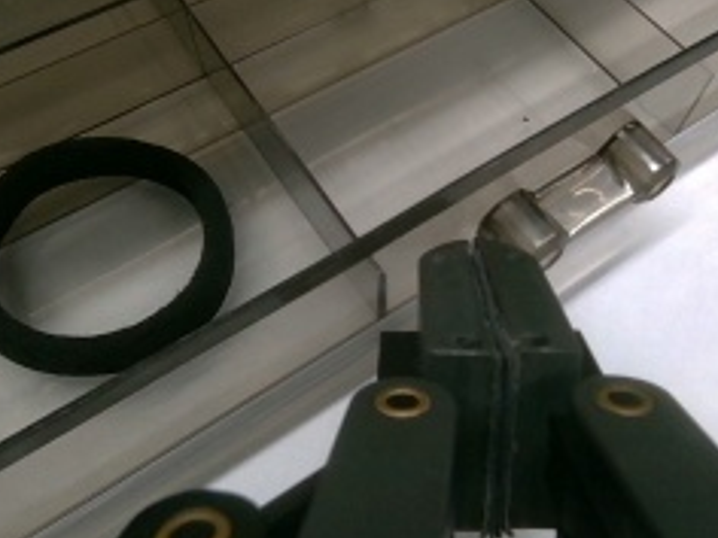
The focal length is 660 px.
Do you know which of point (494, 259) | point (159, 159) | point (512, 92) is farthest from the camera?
point (512, 92)

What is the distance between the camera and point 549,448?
0.069 metres

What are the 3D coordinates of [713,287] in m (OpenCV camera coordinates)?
(0.067, 0.003, 0.120)

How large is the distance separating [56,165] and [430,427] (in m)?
0.084

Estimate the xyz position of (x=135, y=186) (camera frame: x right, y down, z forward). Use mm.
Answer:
(-44, -16, 133)

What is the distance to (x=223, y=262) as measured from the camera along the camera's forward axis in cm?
10.8

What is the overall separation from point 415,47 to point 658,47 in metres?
0.056

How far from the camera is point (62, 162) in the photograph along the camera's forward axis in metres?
0.113

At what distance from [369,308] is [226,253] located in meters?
0.026

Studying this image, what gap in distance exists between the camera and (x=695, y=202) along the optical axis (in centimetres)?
12.8

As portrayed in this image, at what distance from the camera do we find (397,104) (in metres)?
0.140

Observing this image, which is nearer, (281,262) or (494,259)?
(494,259)

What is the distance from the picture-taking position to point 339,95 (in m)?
0.141

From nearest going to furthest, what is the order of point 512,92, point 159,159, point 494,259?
point 494,259, point 159,159, point 512,92

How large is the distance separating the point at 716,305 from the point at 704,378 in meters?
0.015

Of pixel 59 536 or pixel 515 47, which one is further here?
pixel 515 47

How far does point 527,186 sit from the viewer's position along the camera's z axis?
0.099m

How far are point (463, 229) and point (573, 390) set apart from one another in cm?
3.7

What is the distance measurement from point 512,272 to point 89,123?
9.5cm

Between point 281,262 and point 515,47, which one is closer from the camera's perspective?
point 281,262

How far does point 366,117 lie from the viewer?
13.9 centimetres

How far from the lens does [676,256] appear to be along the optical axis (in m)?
0.123

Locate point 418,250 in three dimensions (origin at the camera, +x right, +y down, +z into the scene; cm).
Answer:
(0.9, -0.3, 9.4)
